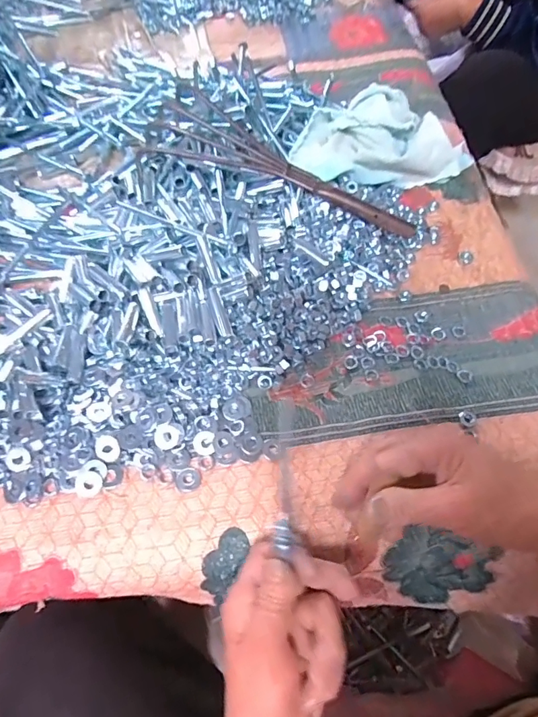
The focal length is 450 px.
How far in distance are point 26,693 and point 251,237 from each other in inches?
15.12

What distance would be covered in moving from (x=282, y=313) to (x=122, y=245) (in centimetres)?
17.4

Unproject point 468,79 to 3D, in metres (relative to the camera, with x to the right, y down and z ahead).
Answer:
(0.325, -0.455, 0.737)

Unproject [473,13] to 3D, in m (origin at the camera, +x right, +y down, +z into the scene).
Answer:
(0.325, -0.551, 0.722)

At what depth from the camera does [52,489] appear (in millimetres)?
346

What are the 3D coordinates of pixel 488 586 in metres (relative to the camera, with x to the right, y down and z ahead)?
(0.171, 0.177, 0.352)

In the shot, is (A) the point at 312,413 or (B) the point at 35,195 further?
(B) the point at 35,195

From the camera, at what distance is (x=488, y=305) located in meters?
0.445

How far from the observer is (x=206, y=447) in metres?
0.368

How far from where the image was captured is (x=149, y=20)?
2.392ft

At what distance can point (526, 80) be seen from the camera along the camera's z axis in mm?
750

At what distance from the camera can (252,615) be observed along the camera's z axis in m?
0.286

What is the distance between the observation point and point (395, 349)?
1.385 ft

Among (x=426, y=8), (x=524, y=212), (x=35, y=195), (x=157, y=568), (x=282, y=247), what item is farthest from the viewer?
(x=524, y=212)

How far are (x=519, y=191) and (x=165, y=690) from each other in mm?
1072

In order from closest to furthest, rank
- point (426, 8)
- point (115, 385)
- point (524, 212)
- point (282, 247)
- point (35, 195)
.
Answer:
point (115, 385) → point (282, 247) → point (35, 195) → point (426, 8) → point (524, 212)

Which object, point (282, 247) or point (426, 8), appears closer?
point (282, 247)

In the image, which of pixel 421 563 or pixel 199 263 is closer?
pixel 421 563

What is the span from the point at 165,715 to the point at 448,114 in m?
0.727

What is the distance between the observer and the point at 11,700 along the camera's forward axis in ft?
0.994

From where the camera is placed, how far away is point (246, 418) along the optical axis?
38.2 centimetres

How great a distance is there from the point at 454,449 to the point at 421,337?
0.173 metres

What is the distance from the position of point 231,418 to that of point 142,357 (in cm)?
9.5
